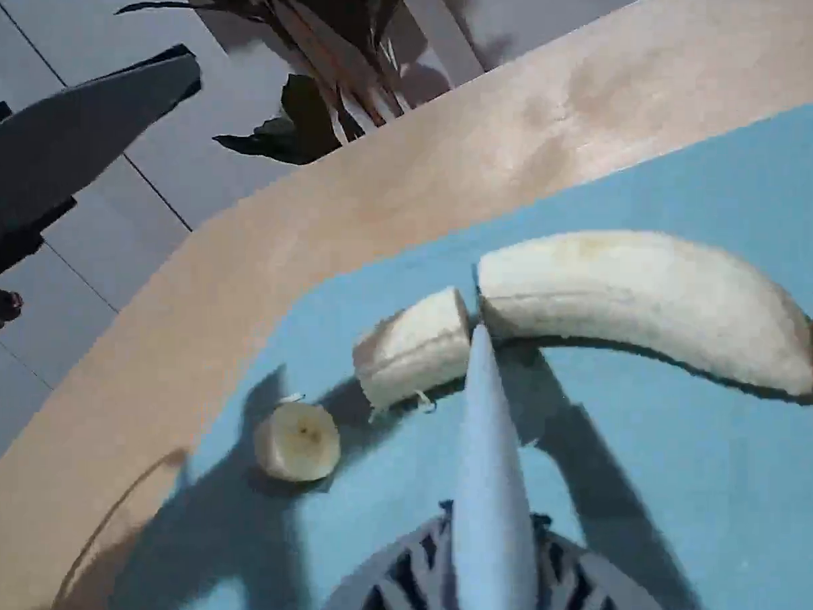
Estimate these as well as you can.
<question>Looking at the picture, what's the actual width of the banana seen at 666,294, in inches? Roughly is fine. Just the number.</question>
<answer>1</answer>
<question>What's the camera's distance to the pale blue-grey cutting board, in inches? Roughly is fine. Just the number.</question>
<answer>6</answer>
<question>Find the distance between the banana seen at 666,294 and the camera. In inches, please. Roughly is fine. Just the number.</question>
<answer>6</answer>
